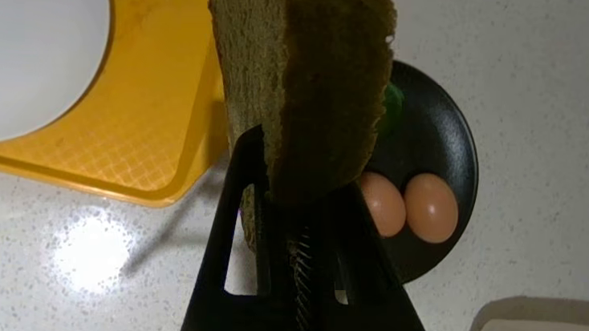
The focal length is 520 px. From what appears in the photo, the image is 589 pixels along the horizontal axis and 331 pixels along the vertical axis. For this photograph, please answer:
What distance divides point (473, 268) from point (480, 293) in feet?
0.08

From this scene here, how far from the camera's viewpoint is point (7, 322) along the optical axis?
395 millimetres

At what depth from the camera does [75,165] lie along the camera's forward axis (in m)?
0.41

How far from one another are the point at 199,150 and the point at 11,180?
155 mm

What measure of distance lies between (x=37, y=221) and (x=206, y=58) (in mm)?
194

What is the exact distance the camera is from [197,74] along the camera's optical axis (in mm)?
432

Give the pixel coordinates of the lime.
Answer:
(391, 106)

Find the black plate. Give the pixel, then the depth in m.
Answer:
[442, 128], 0.470 m

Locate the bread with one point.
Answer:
(306, 32)

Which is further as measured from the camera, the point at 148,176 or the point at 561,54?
the point at 561,54

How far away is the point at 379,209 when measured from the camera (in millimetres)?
421

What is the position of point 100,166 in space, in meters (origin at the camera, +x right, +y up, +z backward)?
(-0.160, -0.001, -0.413)

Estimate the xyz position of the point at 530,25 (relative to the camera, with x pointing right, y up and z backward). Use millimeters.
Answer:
(215, 129, -504)

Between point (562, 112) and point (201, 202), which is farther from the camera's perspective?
point (562, 112)

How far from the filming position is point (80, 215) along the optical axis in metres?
0.41

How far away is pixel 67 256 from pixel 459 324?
13.74 inches

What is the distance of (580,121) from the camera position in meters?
0.52

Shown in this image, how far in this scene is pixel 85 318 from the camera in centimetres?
40.8

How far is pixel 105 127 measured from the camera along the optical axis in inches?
16.32
